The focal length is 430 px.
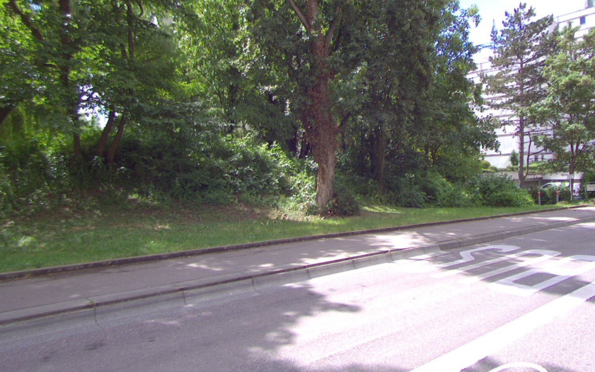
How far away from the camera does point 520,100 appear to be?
2607 centimetres

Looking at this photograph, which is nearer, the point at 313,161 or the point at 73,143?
the point at 73,143

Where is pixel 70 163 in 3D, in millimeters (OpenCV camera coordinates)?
(-6697, -656, 12790)

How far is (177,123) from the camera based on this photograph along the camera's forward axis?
11167 millimetres

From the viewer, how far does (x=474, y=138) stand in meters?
24.0

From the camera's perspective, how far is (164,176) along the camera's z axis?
45.1 ft

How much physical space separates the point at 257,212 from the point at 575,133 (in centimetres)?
2100

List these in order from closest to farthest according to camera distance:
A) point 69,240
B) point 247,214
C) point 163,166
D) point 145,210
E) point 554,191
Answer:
point 69,240 < point 145,210 < point 247,214 < point 163,166 < point 554,191

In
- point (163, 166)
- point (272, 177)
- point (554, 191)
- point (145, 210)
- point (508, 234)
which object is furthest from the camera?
point (554, 191)

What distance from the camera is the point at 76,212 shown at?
10.8 meters

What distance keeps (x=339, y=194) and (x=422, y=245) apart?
16.8 ft

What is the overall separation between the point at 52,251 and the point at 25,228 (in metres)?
3.04

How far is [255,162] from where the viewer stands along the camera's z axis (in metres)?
15.6

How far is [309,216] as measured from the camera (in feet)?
39.3

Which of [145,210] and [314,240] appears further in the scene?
[145,210]

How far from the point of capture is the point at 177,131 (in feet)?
36.6

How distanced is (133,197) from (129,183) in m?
1.05

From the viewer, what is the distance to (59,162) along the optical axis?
12.7m

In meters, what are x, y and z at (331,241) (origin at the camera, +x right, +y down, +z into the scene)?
(0.69, 1.06, 8.69)

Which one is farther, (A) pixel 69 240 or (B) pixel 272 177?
(B) pixel 272 177

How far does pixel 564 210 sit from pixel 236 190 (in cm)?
1259

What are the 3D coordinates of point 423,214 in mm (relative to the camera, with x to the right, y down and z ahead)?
(3940, 856, 13562)

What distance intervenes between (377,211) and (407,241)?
6.26 meters
